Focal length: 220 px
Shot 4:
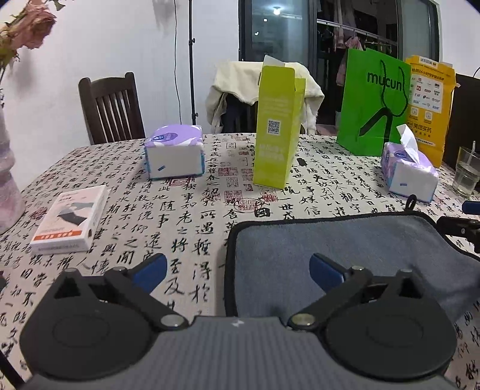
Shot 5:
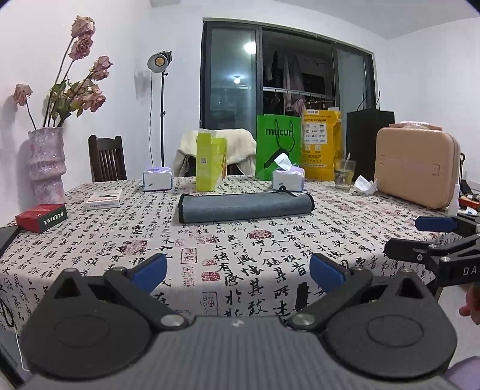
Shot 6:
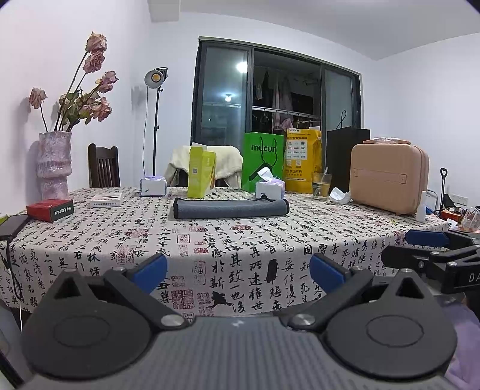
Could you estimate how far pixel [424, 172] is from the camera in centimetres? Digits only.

56.4

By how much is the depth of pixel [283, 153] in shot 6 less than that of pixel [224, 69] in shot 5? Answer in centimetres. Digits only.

112.3

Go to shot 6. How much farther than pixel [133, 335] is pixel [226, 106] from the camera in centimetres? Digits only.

240.0

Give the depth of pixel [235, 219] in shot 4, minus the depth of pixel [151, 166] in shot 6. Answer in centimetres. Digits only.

-177.9

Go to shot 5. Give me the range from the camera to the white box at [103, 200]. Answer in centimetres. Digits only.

52.0

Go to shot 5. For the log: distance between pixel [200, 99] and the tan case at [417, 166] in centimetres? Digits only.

213.1

